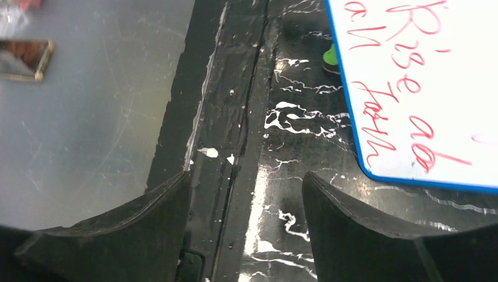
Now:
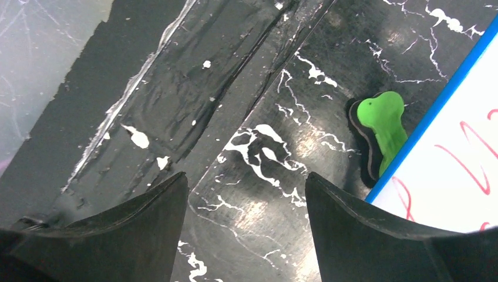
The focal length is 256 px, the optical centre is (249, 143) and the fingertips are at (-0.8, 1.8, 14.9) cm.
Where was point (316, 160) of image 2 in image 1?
[323, 103]
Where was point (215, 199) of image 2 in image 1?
[275, 163]
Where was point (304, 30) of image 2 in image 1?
[275, 49]
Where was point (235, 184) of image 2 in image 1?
[282, 146]
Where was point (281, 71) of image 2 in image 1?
[274, 72]
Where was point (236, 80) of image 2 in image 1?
[252, 94]
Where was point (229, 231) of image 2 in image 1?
[295, 179]
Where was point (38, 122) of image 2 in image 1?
[150, 173]
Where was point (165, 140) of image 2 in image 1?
[227, 145]
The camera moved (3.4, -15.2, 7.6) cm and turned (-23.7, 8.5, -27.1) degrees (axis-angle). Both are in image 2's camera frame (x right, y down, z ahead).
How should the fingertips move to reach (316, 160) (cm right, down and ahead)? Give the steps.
Same point in image 1: (323, 103)
Lens distortion: small
With the camera's turn undone = (323, 103) rotated by (23.7, -8.5, 27.1) degrees = (328, 24)
Shift in y = 24 - 160 = -136 px
Pixels from centre = 24 - 143 = -119 px
Depth = (focal length · move down - pixels from centre · move ahead) / shift = (256 · (-15.2) - (-119) · 7.6) / (-136) = (-3891.2 - (-904.4)) / (-136) = -2986.8 / (-136) = 22.0 cm
Right of the camera = (x - centre x) · depth / focal length = (316 - 249) · 22.0 / 256 = 5.8 cm
Down from the camera = (y - centre y) · depth / focal length = (160 - 143) · 22.0 / 256 = 1.5 cm
From the fingertips = (right, down, depth) - fingertips = (5.8, 1.5, 22.0) - (-0.8, 1.8, 14.9) = (6.6, -0.3, 7.1) cm
Between the fingers? no
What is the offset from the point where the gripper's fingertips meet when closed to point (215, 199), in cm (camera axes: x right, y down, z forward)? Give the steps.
Same point in image 1: (275, 163)
Lens distortion: small
With the camera's turn undone = (275, 163) rotated by (23.7, -8.5, 27.1) degrees = (251, 59)
Shift in y = 59 - 199 = -140 px
Pixels from centre = 59 - 143 = -84 px
Depth = (focal length · move down - pixels from centre · move ahead) / shift = (256 · (-15.2) - (-84) · 7.6) / (-140) = (-3891.2 - (-638.4)) / (-140) = -3252.8 / (-140) = 23.2 cm
Right of the camera = (x - centre x) · depth / focal length = (215 - 249) · 23.2 / 256 = -3.1 cm
Down from the camera = (y - centre y) · depth / focal length = (199 - 143) · 23.2 / 256 = 5.1 cm
From the fingertips = (right, down, depth) - fingertips = (-3.1, 5.1, 23.2) - (-0.8, 1.8, 14.9) = (-2.3, 3.3, 8.3) cm
Between the fingers? no
